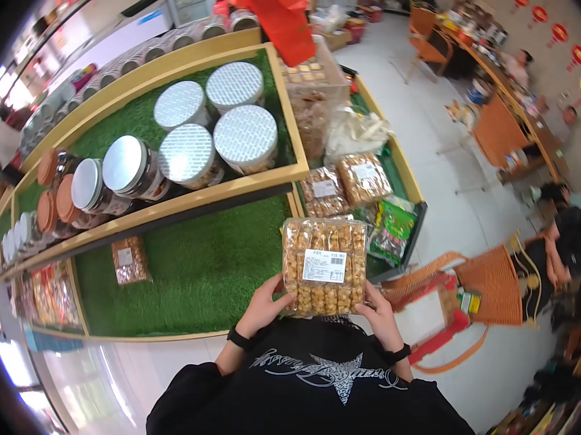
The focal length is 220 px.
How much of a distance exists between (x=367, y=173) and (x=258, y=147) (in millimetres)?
594

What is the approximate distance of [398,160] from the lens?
0.89 m

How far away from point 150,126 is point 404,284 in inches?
40.25

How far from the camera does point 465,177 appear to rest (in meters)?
1.57

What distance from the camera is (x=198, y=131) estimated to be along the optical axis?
1.022 ft

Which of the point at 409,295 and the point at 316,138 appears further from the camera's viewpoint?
the point at 409,295

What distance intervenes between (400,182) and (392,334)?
742 mm

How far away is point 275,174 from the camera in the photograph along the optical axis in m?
0.37

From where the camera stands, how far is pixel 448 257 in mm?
759

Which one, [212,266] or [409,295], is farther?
[409,295]

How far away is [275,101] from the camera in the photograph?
38.7 centimetres

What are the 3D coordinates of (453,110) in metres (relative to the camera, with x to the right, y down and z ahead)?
(1.733, -1.158, 1.714)

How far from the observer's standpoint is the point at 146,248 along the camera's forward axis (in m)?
0.75

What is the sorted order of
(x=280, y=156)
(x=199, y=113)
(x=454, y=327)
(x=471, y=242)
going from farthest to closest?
(x=471, y=242) → (x=454, y=327) → (x=280, y=156) → (x=199, y=113)

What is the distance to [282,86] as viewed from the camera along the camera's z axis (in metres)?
0.38

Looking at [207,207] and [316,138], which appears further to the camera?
[316,138]

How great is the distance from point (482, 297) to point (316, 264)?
89.6 centimetres

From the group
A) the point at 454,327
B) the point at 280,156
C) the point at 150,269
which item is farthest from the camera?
the point at 454,327

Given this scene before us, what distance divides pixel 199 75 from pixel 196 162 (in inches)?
10.50

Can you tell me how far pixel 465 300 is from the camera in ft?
2.51

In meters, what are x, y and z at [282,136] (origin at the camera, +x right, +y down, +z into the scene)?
(-0.016, -0.147, 0.386)

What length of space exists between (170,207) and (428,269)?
899 mm

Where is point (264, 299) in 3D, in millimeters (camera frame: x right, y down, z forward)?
(-51, 153, 396)
